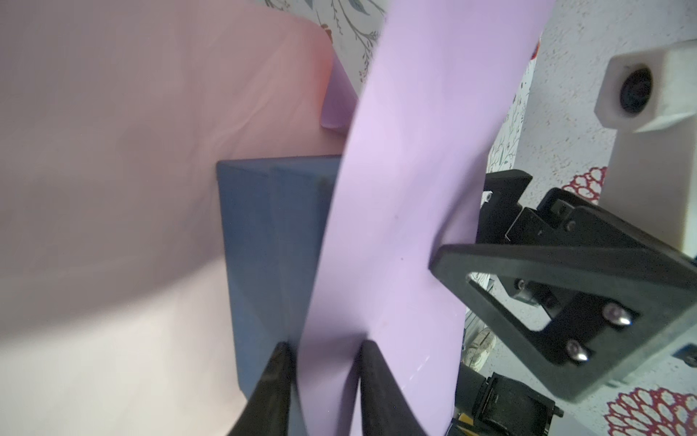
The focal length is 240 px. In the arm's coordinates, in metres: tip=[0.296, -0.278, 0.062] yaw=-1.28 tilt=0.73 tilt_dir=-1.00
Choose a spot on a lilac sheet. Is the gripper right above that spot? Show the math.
Lilac sheet: at (456, 47)
Going straight down, the gripper lands at: (325, 356)
Gap right in the image ≈ 0.019 m
Gap up in the image ≈ 0.096 m
Image right, in the arm's axes = (cos(yaw), sin(yaw)) = (cos(-1.28), sin(-1.28)) = (0.287, -0.958)
Image up, in the arm's axes = (-sin(yaw), cos(yaw)) = (0.958, 0.287)
Move = gap right · image right + gap up · image up = 0.019 · (0.287, -0.958) + 0.096 · (0.958, 0.287) = (0.097, 0.009) m
Target = tip + move = (0.296, -0.278) + (0.097, 0.009) = (0.393, -0.269) m
Length of the move = √(0.097² + 0.009²) = 0.097 m
Lined up (within 0.02 m)? 0.097 ≥ 0.02, so no
